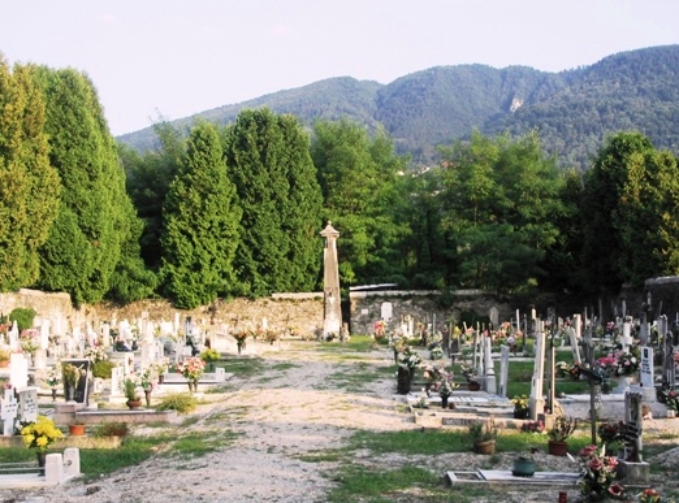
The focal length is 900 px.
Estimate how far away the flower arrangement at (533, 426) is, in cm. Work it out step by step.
Edge pixels: (520, 427), (544, 427)
Actual size ≈ 38.1 cm
Size in pixels = 544 - 520 = 24 px
Depth = focal length · actual size / size in pixels = 900 · 38.1 / 24 = 1428.8 cm
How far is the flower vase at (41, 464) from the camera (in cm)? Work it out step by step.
Edge pixels: (41, 451), (41, 475)
Actual size ≈ 32.6 cm
Size in pixels = 475 - 451 = 24 px
Depth = focal length · actual size / size in pixels = 900 · 32.6 / 24 = 1222.5 cm
